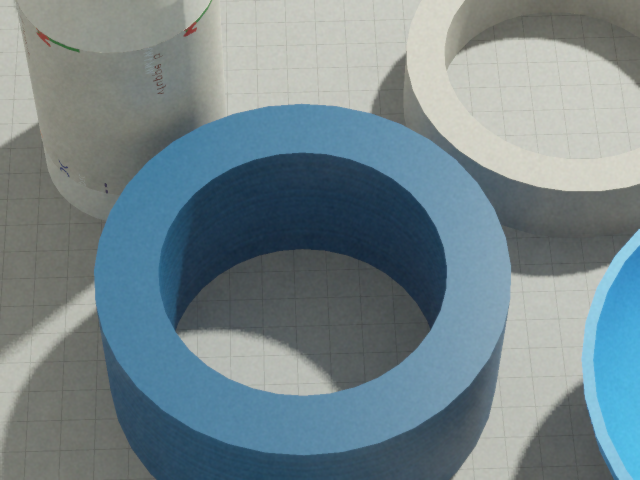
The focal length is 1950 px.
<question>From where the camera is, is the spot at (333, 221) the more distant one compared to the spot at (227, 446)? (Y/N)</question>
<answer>Y</answer>
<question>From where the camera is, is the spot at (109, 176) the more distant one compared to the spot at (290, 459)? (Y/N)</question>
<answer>Y</answer>
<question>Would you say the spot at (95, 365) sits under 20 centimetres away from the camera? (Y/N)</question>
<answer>N</answer>
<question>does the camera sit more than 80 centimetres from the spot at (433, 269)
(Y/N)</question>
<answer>N</answer>
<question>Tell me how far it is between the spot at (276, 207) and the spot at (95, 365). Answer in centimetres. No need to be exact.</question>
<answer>7</answer>
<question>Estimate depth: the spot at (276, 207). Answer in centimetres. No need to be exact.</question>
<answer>55</answer>
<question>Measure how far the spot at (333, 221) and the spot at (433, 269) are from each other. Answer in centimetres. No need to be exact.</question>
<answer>4</answer>
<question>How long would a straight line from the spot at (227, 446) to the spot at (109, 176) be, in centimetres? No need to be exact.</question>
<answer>11</answer>
